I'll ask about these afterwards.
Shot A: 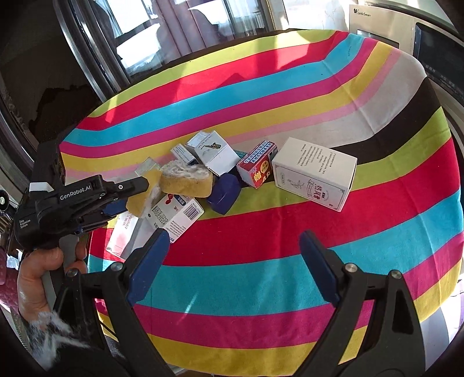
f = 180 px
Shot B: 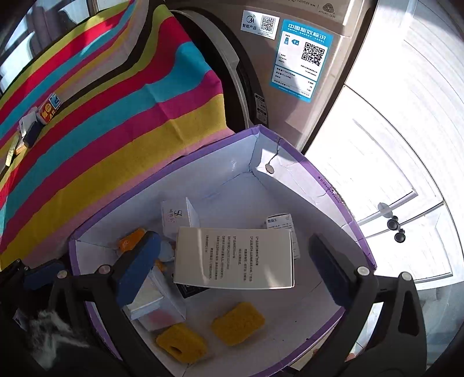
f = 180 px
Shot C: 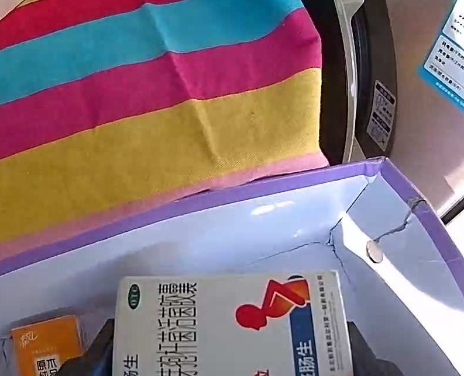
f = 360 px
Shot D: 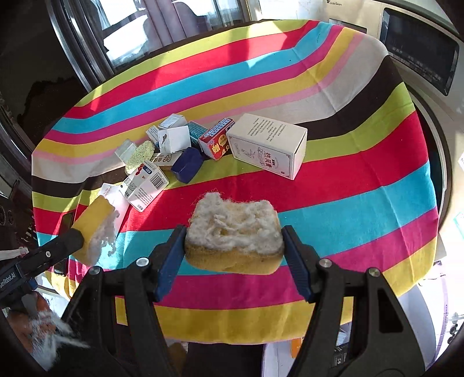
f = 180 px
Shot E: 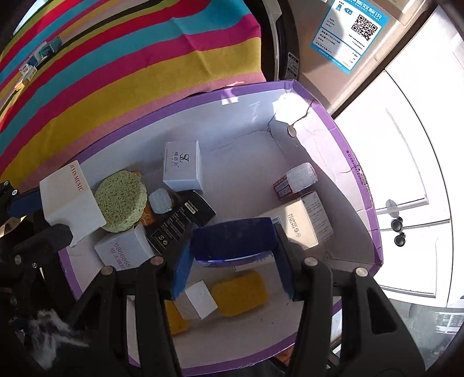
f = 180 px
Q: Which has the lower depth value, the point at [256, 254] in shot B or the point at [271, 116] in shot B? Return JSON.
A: {"value": "point at [256, 254] in shot B"}
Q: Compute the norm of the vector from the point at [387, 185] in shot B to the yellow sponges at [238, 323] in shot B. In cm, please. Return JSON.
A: {"value_cm": 34}
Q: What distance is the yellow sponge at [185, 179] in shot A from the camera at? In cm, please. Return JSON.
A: {"value_cm": 21}
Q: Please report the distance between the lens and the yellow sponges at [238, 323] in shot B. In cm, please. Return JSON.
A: {"value_cm": 18}
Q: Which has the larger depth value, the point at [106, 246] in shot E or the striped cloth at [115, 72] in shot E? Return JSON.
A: {"value": "point at [106, 246] in shot E"}
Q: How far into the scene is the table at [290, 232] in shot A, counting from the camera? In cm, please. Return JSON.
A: {"value_cm": 20}
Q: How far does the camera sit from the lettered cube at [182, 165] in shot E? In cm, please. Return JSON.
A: {"value_cm": 16}
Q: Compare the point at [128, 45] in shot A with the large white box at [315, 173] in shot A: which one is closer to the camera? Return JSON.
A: {"value": "large white box at [315, 173] in shot A"}
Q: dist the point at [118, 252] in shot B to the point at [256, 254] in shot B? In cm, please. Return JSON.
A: {"value_cm": 26}
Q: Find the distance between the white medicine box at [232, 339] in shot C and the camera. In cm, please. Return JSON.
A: {"value_cm": 9}
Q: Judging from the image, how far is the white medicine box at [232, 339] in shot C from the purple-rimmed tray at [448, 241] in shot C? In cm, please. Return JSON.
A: {"value_cm": 14}
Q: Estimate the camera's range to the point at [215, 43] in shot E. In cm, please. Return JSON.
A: {"value_cm": 14}
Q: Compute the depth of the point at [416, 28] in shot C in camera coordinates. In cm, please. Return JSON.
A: {"value_cm": 20}
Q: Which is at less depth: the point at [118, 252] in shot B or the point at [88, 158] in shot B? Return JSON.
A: {"value": "point at [88, 158] in shot B"}
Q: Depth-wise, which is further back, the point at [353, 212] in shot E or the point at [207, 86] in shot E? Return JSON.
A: {"value": "point at [353, 212] in shot E"}
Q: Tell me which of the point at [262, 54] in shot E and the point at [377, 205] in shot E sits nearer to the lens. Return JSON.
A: {"value": "point at [262, 54] in shot E"}
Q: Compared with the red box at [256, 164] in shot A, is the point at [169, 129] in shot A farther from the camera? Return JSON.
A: {"value": true}
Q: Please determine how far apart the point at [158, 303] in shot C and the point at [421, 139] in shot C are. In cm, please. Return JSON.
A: {"value_cm": 23}
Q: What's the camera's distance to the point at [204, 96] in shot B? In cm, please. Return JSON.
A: {"value_cm": 20}
